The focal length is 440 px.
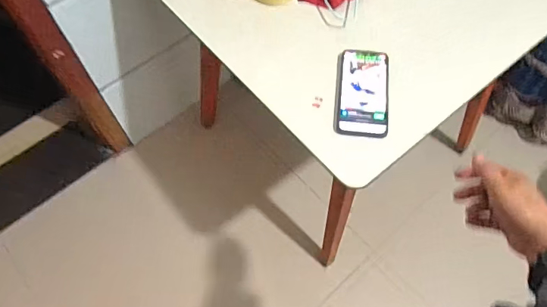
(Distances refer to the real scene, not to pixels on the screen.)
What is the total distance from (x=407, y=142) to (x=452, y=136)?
858mm

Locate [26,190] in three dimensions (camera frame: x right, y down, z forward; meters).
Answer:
(-0.791, 0.117, 1.460)

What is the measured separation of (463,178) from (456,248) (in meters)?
0.769

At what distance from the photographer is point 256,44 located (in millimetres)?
815

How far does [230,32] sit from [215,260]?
789 millimetres

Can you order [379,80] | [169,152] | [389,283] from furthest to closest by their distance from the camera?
[169,152], [389,283], [379,80]

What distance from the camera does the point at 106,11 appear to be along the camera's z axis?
1.103 meters

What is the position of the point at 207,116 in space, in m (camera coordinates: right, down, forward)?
(-0.221, -0.126, 1.510)

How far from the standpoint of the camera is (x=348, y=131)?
70.8cm

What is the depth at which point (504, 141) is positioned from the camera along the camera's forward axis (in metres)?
1.468

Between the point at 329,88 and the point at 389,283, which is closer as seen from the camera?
the point at 329,88

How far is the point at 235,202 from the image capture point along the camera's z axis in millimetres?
1552

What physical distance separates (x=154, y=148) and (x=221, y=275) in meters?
0.502

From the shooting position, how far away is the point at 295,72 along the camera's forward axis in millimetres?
780

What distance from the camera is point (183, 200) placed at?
1580 millimetres

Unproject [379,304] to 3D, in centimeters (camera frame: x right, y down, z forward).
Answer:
(31.0, 43.7, 127.0)

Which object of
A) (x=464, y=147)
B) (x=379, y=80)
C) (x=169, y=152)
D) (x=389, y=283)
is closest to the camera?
(x=379, y=80)

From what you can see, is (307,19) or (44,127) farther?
(44,127)

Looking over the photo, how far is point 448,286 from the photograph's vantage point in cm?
120.4

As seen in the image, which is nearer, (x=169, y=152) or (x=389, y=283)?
(x=389, y=283)

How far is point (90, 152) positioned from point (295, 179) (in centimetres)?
69.5

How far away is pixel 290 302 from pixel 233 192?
1.419 ft

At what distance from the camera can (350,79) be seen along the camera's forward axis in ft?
2.456
